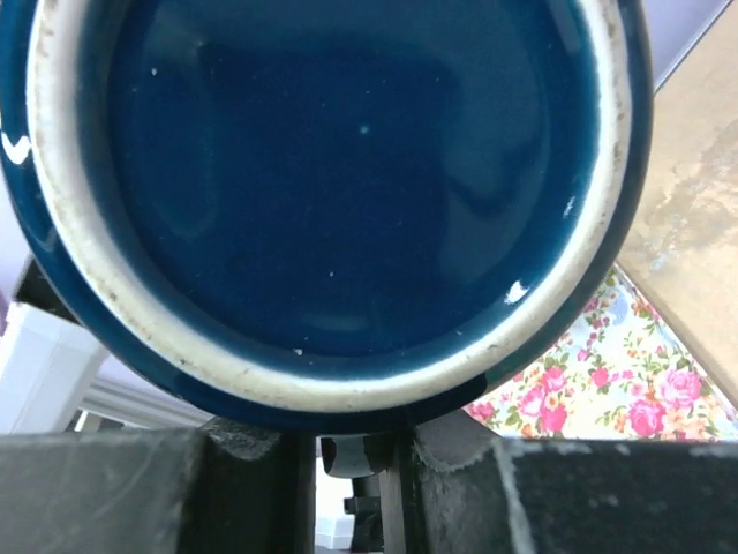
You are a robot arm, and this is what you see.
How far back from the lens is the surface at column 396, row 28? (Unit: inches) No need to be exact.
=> 3 in
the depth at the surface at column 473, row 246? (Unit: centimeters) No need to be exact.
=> 8 cm
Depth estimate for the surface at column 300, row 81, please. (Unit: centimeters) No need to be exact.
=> 7 cm
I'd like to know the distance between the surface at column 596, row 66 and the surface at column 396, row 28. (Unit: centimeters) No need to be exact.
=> 3 cm
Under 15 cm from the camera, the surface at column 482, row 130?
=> yes
